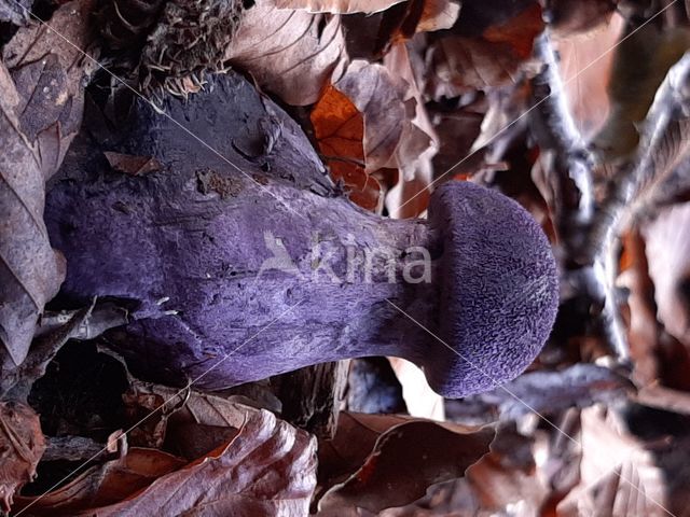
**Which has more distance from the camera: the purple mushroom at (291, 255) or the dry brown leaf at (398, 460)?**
the dry brown leaf

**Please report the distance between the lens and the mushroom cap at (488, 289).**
around 18.2cm

